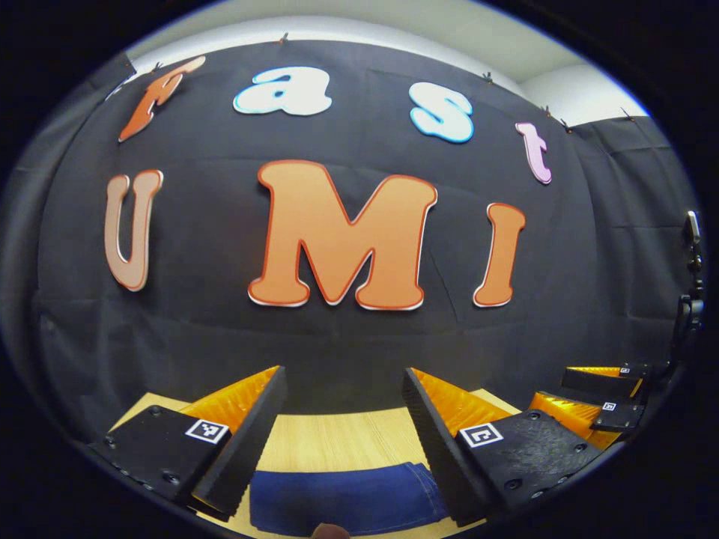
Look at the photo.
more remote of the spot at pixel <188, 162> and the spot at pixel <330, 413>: The spot at pixel <330, 413>
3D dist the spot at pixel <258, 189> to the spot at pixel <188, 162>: 0.20 m
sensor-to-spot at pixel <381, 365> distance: 0.58 m
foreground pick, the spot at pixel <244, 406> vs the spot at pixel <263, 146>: The spot at pixel <244, 406>
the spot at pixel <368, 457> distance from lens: 0.42 m
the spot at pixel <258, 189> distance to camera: 0.44 m
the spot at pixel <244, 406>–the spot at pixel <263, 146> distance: 0.54 m
